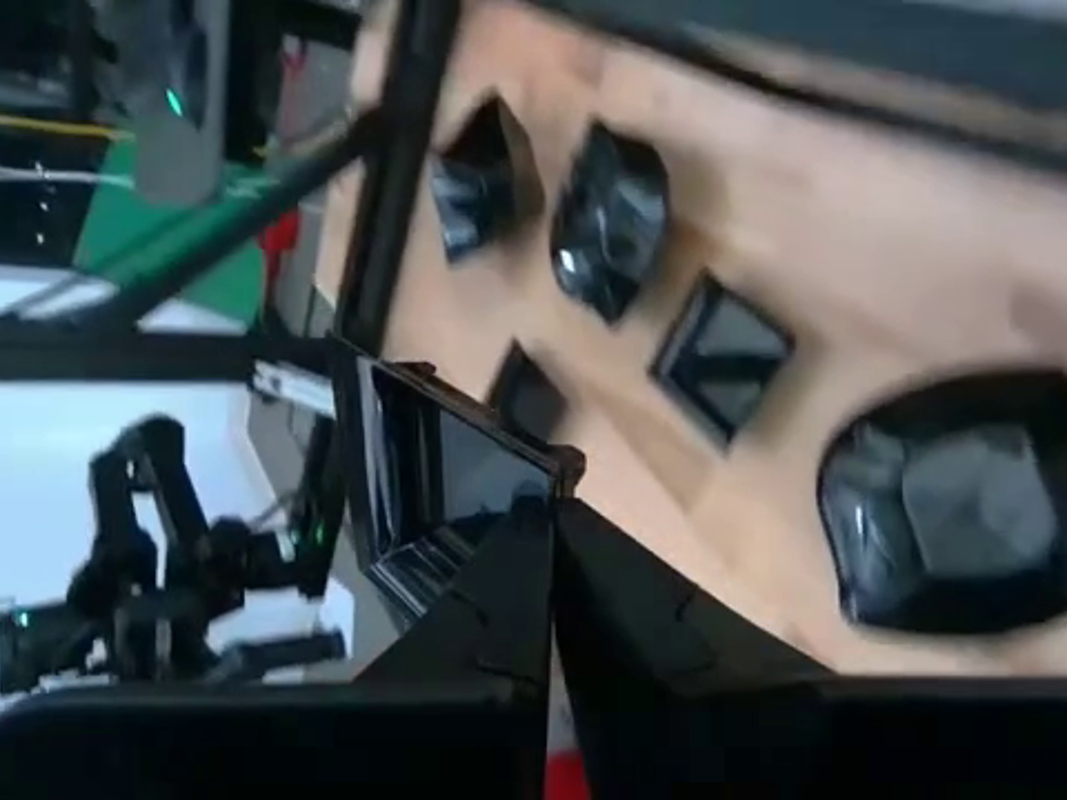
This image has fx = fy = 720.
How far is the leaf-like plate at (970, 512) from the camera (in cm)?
22.8
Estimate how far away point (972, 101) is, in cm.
24.8
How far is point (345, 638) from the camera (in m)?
0.69
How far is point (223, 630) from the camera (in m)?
0.59
